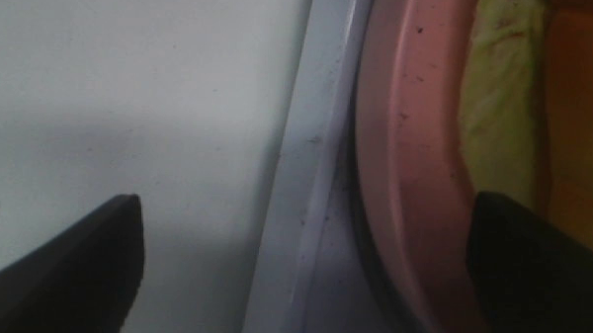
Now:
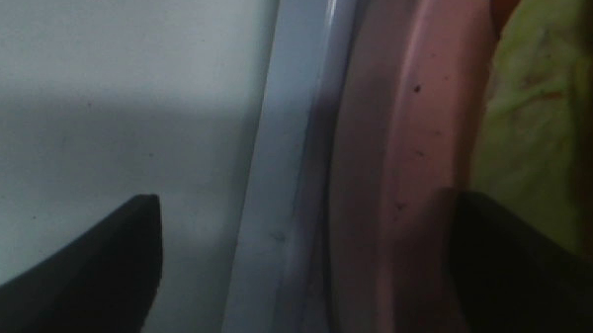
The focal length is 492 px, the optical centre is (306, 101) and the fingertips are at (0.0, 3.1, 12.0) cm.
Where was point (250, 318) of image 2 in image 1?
[292, 204]
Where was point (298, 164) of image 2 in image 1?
[332, 85]
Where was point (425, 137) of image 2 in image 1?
[425, 68]
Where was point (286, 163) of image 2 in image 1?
[322, 85]
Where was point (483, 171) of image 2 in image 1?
[469, 94]
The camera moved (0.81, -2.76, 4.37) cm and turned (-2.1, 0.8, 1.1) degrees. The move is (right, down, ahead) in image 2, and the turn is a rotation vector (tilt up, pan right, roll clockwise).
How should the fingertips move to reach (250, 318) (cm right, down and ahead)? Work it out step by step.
In image 1: (292, 204)
Lens distortion: small
Without the rotation = (292, 204) rotated by (2.1, -0.8, -1.1) degrees = (287, 186)
Disparity in y = 186 - 318 = -132 px
Pixels from centre = 186 - 101 = 85 px
Depth = (focal length * move down - pixels from centre * move ahead) / disparity = (492 * (-2.76) - 85 * 4.37) / (-132) = (-1357.92 - 371.45) / (-132) = -1729.37 / (-132) = 13.1 cm
Right of the camera = (x - centre x) * depth / focal length = (250 - 306) * 13.1 / 492 = -1.5 cm
Down from the camera = (y - centre y) * depth / focal length = (318 - 101) * 13.1 / 492 = 5.8 cm
From the fingertips = (right, down, depth) - fingertips = (-1.5, 5.8, 13.1) - (0.0, 3.1, 12.0) = (-1.5, 2.7, 1.1) cm
If I closed now, would that point be between the fingertips? no
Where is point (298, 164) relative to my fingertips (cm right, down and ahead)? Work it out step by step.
In image 1: (332, 85)
Lens distortion: small
Without the rotation = (332, 85) rotated by (2.1, -0.8, -1.1) degrees = (325, 67)
Disparity in y = 67 - 164 = -97 px
Pixels from centre = 67 - 101 = -34 px
Depth = (focal length * move down - pixels from centre * move ahead) / disparity = (492 * (-2.76) - (-34) * 4.37) / (-97) = (-1357.92 - (-148.58)) / (-97) = -1209.34 / (-97) = 12.5 cm
Right of the camera = (x - centre x) * depth / focal length = (298 - 306) * 12.5 / 492 = -0.2 cm
Down from the camera = (y - centre y) * depth / focal length = (164 - 101) * 12.5 / 492 = 1.6 cm
From the fingertips = (right, down, depth) - fingertips = (-0.2, 1.6, 12.5) - (0.0, 3.1, 12.0) = (-0.2, -1.5, 0.5) cm
If I closed now, would that point be between the fingertips? maybe
